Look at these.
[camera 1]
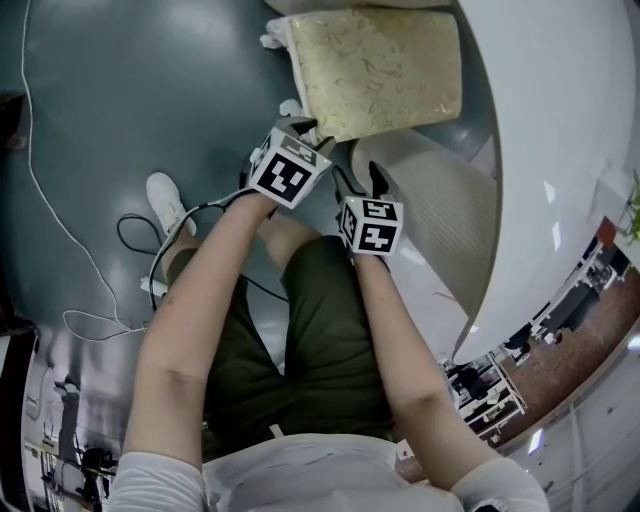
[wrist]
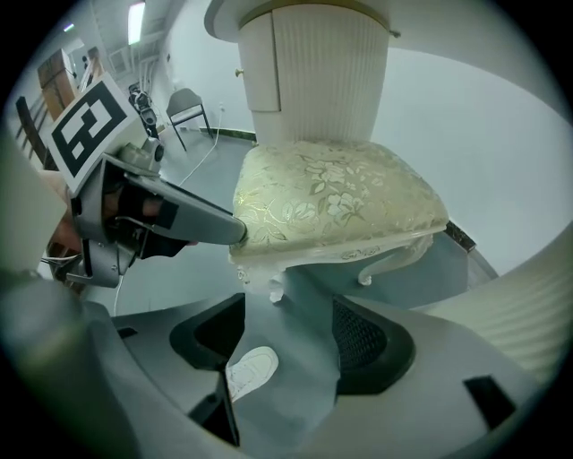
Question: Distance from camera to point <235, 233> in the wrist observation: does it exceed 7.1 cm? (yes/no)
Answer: Yes.

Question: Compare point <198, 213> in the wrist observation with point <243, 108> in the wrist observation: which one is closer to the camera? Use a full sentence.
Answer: Of point <198, 213> in the wrist observation and point <243, 108> in the wrist observation, the camera is closer to point <198, 213> in the wrist observation.

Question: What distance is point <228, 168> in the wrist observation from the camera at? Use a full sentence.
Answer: Along the camera's viewing axis, point <228, 168> in the wrist observation is 109.0 cm out.

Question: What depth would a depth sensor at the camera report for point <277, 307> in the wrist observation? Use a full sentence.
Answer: The range from the camera to point <277, 307> in the wrist observation is 48.9 cm.

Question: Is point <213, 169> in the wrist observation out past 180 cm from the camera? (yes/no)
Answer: No.

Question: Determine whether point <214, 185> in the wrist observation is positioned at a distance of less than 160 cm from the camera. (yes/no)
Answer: Yes.

